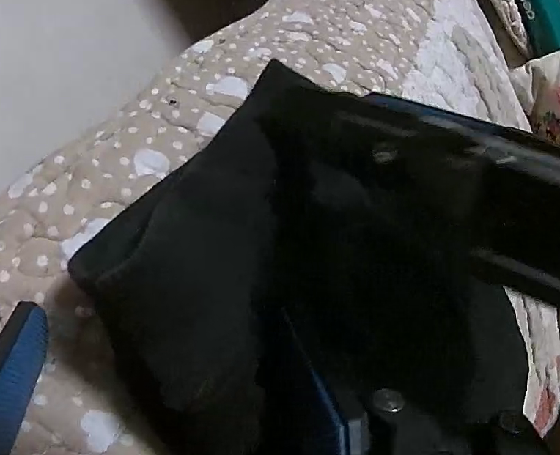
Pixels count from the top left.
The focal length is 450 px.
Between the point at (512, 26) and the point at (186, 396), which is at greater depth?
[a] the point at (186, 396) [b] the point at (512, 26)
Answer:
b
Compare the depth of the point at (245, 65) and the point at (210, 120). Which is farther?
[a] the point at (210, 120) [b] the point at (245, 65)
Answer:
b
what is distance of the point at (54, 204) to the camera
[a] 25.1 cm [b] 12.6 cm [c] 49.9 cm
Answer:
b
Identify the one closer to the camera: the point at (126, 6) or the point at (170, 390).
[a] the point at (126, 6) [b] the point at (170, 390)
Answer:
b
How far does the point at (512, 26) sit from the point at (170, 390)?
[a] 55.5 cm [b] 30.3 cm
Answer:
a
